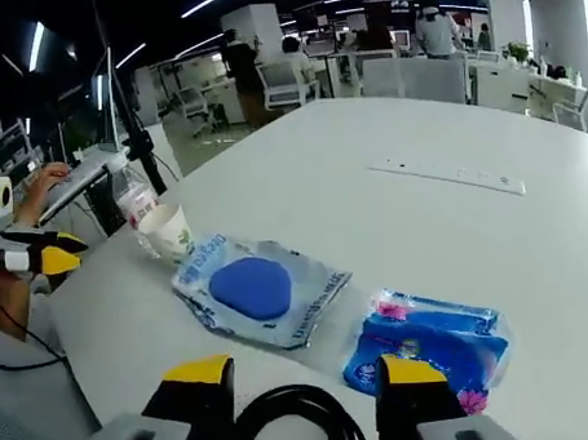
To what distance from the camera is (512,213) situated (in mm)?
310

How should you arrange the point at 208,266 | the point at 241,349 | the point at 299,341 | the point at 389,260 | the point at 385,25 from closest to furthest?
the point at 299,341 < the point at 241,349 < the point at 389,260 < the point at 208,266 < the point at 385,25

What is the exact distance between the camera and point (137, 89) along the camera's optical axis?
4250mm

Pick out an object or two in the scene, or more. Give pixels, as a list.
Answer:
- desk (542, 260)

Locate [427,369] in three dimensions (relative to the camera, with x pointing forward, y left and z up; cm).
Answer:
(8.4, -5.1, -5.6)

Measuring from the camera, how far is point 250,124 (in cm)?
382.5

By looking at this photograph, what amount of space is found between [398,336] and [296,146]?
54.8cm

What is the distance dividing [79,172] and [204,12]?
5.448 m

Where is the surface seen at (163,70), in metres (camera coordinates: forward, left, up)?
(4.396, 2.574, 3.024)

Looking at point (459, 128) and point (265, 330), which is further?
point (459, 128)

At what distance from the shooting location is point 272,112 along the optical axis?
361.3 cm

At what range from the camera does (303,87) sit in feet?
9.021

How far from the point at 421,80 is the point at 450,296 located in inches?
39.91

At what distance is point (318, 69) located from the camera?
3085 mm

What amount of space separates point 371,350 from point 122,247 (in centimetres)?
49.0

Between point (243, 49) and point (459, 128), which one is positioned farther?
point (243, 49)

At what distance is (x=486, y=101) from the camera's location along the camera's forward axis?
2261 millimetres

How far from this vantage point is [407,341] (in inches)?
7.54
